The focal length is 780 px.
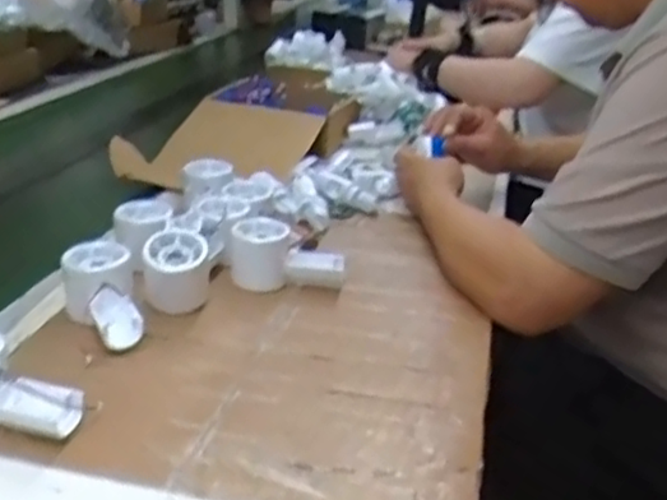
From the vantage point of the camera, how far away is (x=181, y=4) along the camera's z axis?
2500 mm

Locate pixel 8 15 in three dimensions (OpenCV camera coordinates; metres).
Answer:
(-0.630, -0.454, 1.520)

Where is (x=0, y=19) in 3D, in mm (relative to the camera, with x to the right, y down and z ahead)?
(-631, -437, 1487)

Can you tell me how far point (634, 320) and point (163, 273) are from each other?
1.476ft

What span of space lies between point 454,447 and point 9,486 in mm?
303

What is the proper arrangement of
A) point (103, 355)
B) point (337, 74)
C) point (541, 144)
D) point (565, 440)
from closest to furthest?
1. point (103, 355)
2. point (565, 440)
3. point (541, 144)
4. point (337, 74)

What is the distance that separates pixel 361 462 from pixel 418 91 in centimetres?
95.2

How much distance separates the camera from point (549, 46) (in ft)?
4.058

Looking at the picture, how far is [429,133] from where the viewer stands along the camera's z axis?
3.363ft

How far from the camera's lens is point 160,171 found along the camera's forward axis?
107.2 cm

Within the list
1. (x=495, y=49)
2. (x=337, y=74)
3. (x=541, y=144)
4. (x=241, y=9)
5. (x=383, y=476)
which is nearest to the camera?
(x=383, y=476)

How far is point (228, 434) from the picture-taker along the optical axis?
56.4 centimetres

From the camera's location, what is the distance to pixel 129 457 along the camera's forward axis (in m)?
0.549

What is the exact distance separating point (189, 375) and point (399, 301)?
23.5 cm

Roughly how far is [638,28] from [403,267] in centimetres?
37.1

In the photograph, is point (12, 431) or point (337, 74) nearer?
point (12, 431)

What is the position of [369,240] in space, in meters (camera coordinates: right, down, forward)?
(0.041, -0.011, 0.896)

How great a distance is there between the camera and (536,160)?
1028 mm

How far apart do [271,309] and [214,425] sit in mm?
204

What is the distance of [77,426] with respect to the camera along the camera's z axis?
1.838ft

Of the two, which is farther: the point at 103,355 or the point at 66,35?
the point at 66,35

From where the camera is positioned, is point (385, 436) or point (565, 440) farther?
point (565, 440)

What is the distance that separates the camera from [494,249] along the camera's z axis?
2.374ft
